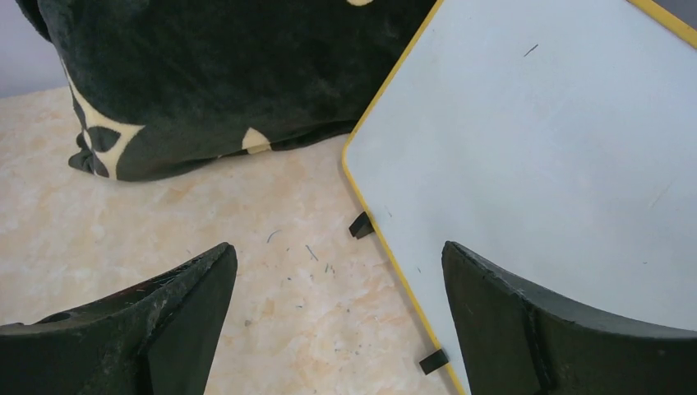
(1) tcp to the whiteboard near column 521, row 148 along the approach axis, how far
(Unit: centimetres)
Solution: Estimated 11.4 centimetres.
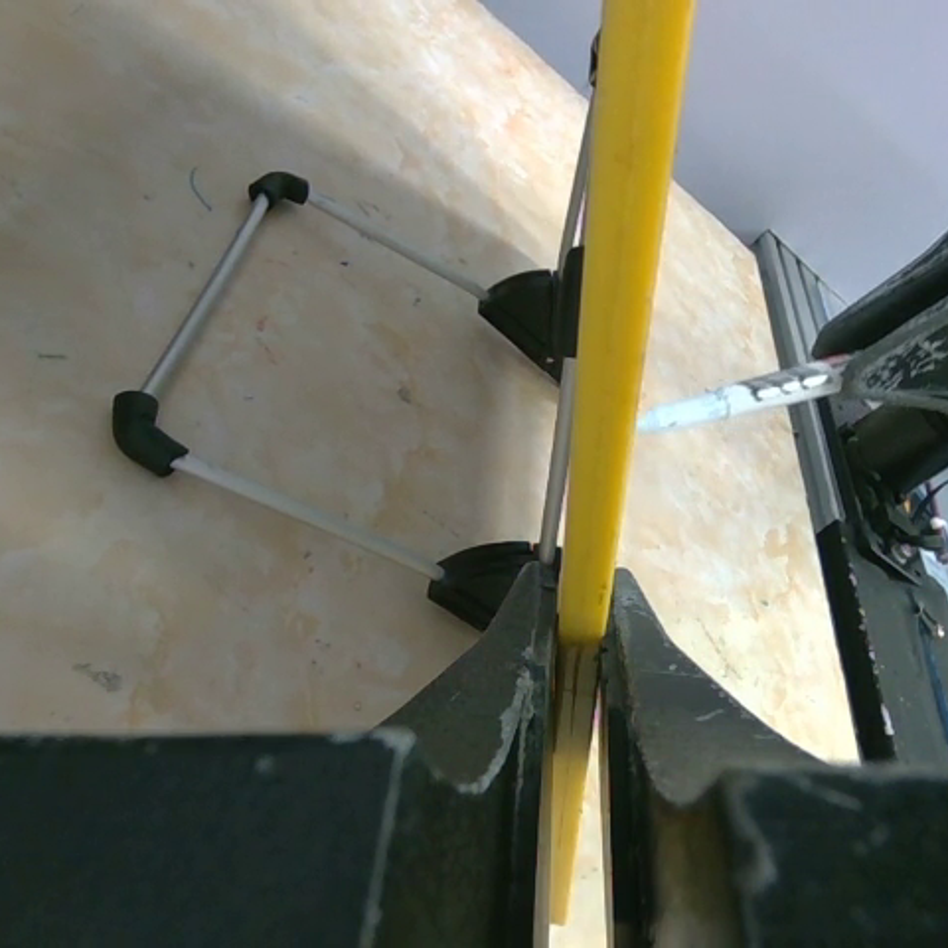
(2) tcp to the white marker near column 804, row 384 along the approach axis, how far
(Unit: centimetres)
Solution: Estimated 9.6 centimetres.
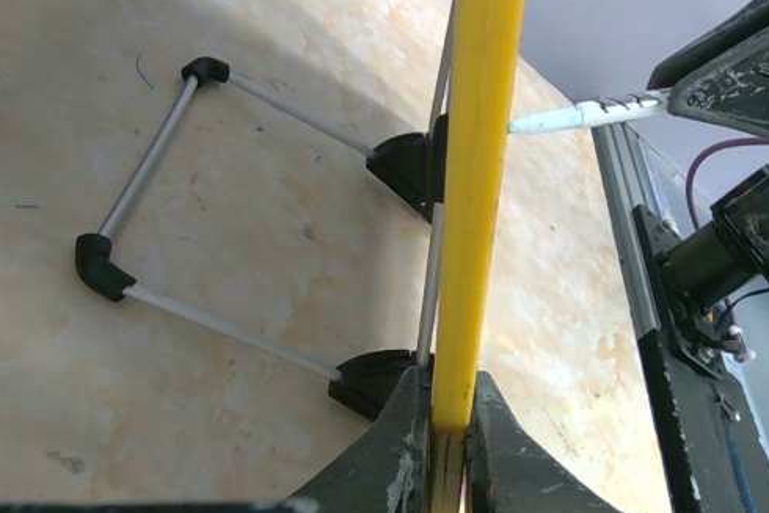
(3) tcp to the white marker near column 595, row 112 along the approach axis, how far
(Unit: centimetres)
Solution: Estimated 14.2 centimetres.
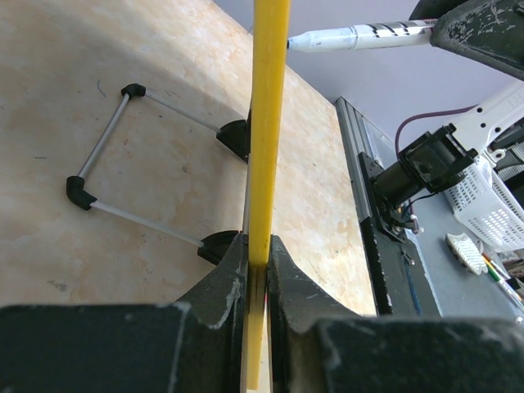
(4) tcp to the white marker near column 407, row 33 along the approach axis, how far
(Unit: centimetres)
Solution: Estimated 6.7 centimetres.
